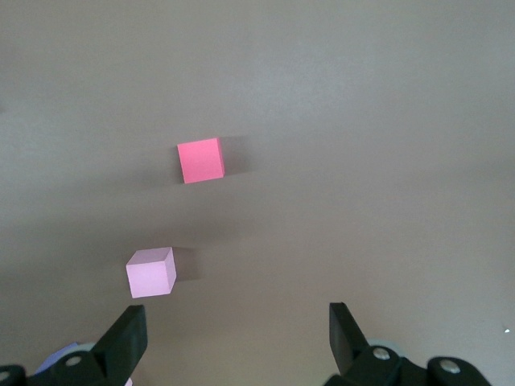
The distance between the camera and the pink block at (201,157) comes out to 17.8 inches.
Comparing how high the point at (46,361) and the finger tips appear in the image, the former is lower.
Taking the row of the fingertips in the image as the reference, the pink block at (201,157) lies above it.
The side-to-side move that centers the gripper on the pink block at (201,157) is 2.8 inches left.
